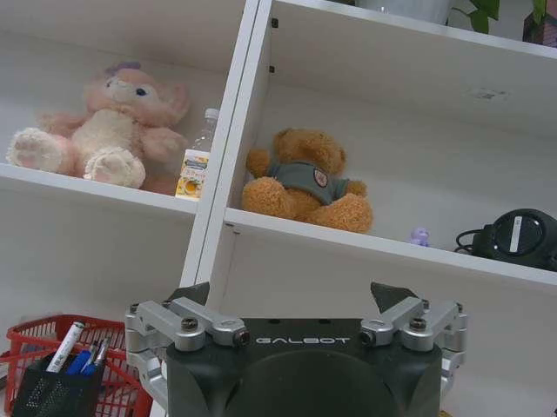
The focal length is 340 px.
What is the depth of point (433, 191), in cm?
72.6
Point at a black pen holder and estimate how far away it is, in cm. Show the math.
Location: (49, 394)
Opposite edges: (22, 382), (97, 399)
Apparent span = sqrt((97 - 22)^2 + (399 - 382)^2) = 77 px
Actual span ≈ 9.1 cm
Distance = focal length * actual span / apparent span = 340 * 9.1 / 77 = 40.2 cm
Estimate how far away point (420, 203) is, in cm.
72.2
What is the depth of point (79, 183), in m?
0.459
